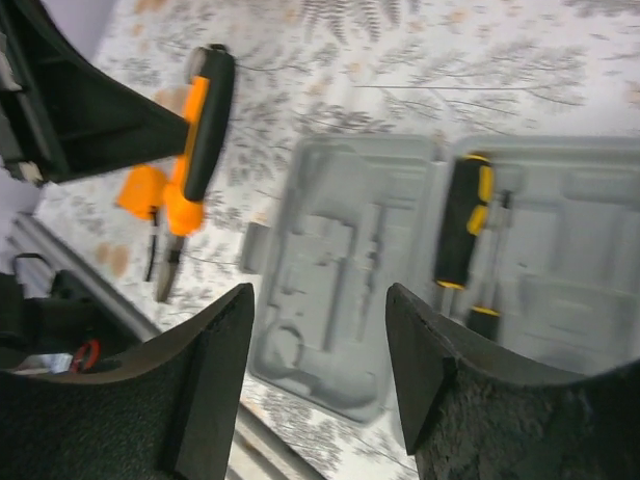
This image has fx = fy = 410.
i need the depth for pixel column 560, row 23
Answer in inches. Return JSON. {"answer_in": 10}
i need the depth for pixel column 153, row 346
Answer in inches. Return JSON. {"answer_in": 3}
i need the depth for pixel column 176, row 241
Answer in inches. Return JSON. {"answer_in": 10}
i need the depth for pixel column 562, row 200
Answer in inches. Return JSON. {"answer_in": 9}
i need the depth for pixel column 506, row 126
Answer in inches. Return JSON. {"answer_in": 11}
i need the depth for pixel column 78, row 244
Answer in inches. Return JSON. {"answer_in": 21}
